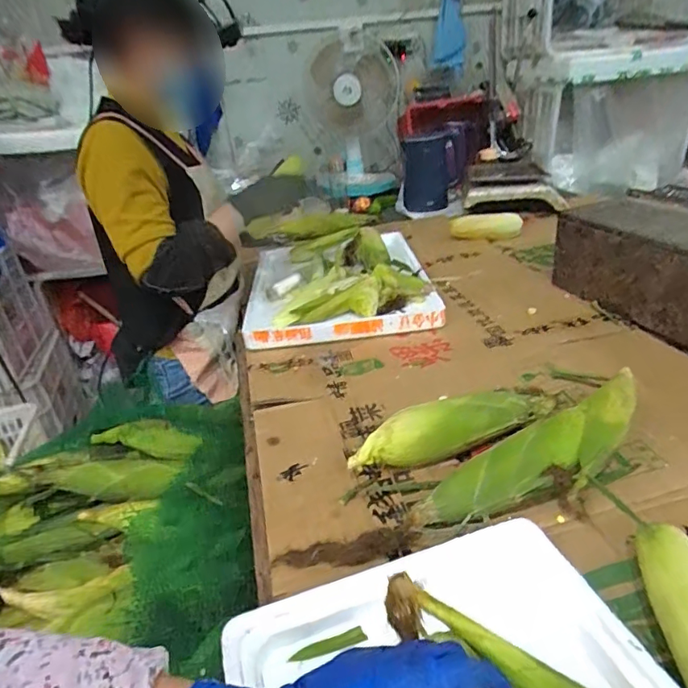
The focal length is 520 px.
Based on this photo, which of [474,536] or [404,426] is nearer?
[474,536]

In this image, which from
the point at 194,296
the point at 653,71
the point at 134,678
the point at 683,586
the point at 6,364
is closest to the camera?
the point at 134,678

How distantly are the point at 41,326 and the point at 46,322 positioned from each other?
4.8 cm

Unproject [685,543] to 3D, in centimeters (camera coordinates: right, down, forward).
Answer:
(29.0, 16.9, 43.9)

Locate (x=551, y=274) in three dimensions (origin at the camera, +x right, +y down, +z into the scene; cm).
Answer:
(44.2, -14.9, 110.2)

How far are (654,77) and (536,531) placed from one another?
6.724 ft

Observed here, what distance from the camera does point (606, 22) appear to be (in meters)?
2.029

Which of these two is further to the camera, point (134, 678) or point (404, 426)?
point (404, 426)

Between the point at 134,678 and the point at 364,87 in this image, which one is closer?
the point at 134,678

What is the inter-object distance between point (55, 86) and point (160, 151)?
0.683 meters

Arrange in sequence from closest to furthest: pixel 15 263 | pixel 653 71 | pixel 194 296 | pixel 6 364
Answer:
1. pixel 194 296
2. pixel 6 364
3. pixel 15 263
4. pixel 653 71

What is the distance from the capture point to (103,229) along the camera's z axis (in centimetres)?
86.6

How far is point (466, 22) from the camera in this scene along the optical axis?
2.188 metres

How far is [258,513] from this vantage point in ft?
2.055

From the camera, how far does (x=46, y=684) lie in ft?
0.866

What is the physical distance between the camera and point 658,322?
0.873 meters

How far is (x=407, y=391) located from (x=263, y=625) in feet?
1.455

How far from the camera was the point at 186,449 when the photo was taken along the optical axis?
0.882 metres

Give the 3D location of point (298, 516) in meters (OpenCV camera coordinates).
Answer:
(-0.054, 0.204, 0.611)

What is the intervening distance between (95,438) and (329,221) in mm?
1028

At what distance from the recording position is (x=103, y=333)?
1743 mm

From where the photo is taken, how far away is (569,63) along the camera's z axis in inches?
76.31

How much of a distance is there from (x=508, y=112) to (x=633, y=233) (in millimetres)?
1386
